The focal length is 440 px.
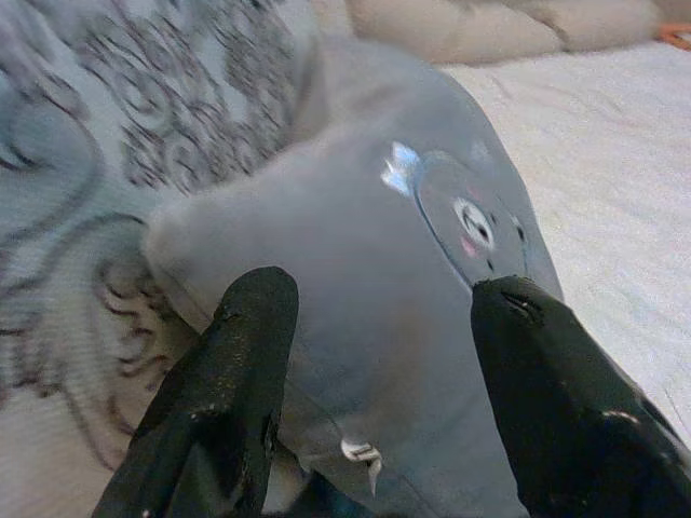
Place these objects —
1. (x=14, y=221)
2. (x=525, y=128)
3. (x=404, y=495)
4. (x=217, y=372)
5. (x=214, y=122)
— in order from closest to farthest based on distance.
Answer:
(x=217, y=372) → (x=14, y=221) → (x=404, y=495) → (x=214, y=122) → (x=525, y=128)

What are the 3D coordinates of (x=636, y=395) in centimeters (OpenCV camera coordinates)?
(4.0, 2.0, 6.2)

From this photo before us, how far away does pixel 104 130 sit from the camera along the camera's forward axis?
0.440 ft

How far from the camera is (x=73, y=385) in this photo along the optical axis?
4.24 inches

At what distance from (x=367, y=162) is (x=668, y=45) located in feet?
4.079

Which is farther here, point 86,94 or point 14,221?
point 86,94

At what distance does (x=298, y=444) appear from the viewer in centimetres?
15.0

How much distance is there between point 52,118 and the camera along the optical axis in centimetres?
11.6

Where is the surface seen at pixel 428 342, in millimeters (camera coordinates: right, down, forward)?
(25, 29, 150)

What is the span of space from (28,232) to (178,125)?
3.27 inches

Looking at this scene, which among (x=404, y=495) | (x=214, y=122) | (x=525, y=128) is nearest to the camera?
(x=404, y=495)

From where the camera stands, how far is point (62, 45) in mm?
125

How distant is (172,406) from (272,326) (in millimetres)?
22

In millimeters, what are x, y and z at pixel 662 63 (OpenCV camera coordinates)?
(670, -426, 956)

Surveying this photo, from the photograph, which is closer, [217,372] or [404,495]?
[217,372]

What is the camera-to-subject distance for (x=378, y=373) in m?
0.142

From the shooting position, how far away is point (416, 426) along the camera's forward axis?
0.505 ft

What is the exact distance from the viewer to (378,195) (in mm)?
163

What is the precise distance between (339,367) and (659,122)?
835mm

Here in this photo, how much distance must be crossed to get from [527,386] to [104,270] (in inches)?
4.46

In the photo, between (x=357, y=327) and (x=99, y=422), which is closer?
(x=99, y=422)

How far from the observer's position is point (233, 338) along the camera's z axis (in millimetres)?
72

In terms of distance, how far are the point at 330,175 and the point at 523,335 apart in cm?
10.8
